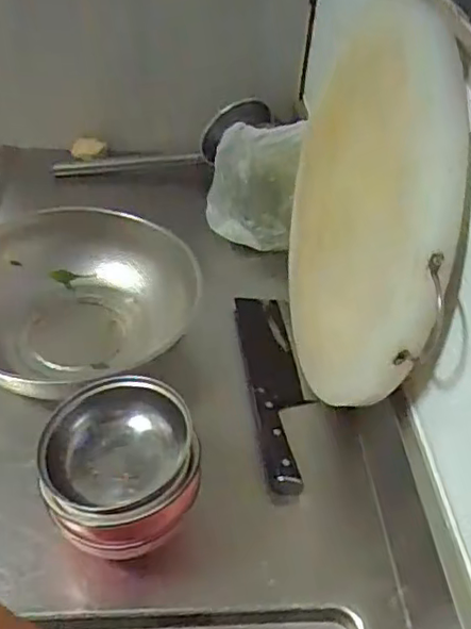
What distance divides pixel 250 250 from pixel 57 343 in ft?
1.03

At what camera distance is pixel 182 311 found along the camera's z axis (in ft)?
2.85

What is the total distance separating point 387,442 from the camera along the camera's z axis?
0.71m

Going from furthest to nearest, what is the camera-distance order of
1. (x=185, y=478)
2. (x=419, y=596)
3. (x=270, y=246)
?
(x=270, y=246) → (x=419, y=596) → (x=185, y=478)

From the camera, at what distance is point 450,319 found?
0.54 metres

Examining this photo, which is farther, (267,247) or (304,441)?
(267,247)

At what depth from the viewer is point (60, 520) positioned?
0.53 metres

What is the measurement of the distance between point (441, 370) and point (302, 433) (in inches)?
8.91

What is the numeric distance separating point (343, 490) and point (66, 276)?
45.3 centimetres

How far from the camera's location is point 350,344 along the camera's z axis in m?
0.63

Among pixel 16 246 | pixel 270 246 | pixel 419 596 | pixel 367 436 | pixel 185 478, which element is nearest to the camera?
pixel 185 478

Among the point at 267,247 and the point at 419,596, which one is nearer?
the point at 419,596

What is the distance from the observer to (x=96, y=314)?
0.86 m

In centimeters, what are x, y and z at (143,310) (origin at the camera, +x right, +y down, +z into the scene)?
(-12.5, -0.6, 86.5)

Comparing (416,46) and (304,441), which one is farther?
(304,441)

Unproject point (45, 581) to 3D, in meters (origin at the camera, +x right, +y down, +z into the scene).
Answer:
(-0.178, 0.250, 0.599)

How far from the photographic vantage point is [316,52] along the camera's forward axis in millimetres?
1285

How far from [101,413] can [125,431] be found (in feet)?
0.10

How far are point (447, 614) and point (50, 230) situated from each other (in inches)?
24.58

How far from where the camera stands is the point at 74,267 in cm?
85.7

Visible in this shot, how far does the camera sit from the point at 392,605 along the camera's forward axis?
0.60m

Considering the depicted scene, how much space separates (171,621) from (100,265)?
45.8 cm

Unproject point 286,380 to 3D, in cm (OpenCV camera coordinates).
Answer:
(5.9, 7.6, 74.1)
